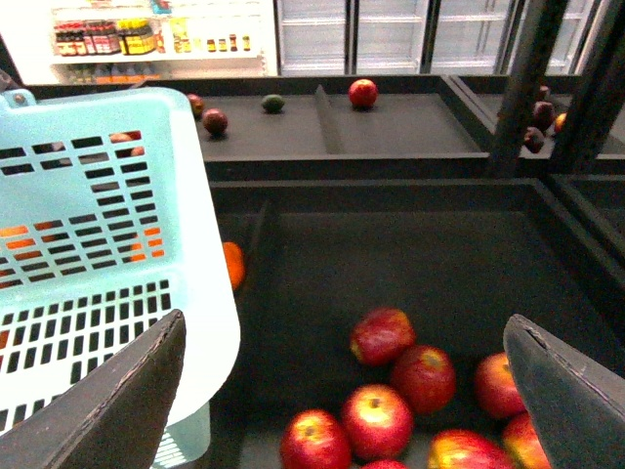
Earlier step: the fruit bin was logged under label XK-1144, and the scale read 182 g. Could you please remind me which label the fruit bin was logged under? XK-1144
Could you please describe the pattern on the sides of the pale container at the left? It has rows of elongated holes.
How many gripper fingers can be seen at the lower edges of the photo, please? There are two gripper fingers visible.
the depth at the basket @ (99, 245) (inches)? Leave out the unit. 15.5
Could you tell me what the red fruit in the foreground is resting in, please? A black display bin
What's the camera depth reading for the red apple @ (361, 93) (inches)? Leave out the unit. 43.7
